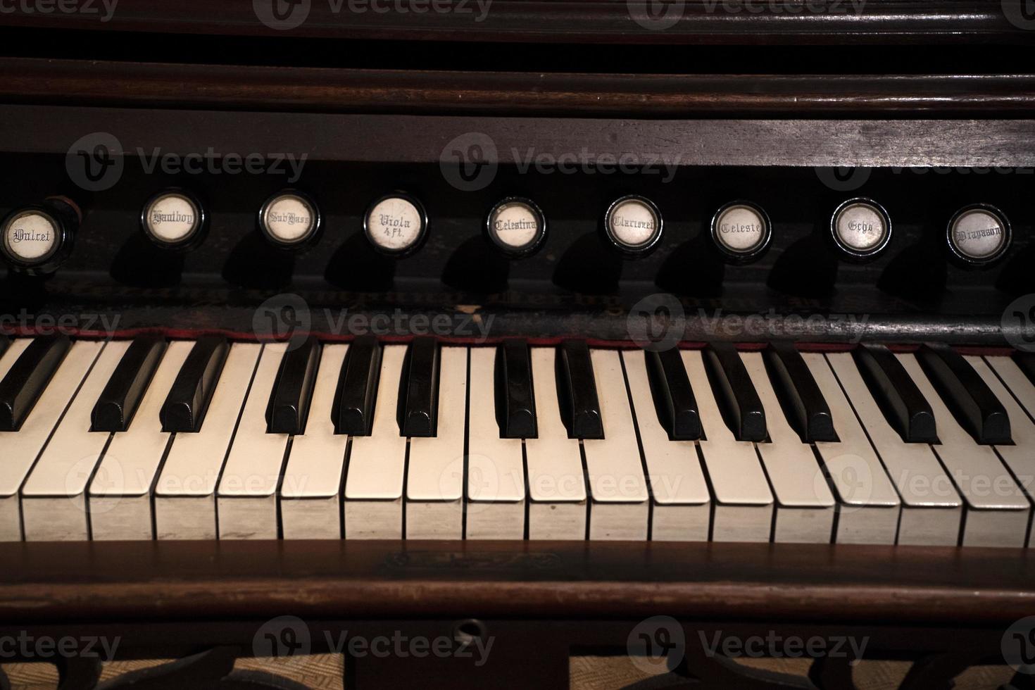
- how far between the white piano key @ 204,454 and the black piano key @ 419,389
Report lengths in mm. Answer in JSON.
- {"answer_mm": 82}
- How wide is the white piano key @ 204,454, for grasping purposes, in mm? Answer in JSON.
- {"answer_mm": 19}
- If I'm looking through this camera, how far away is the black piano key @ 419,389, in mm? Answer in JSON.
- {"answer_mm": 420}
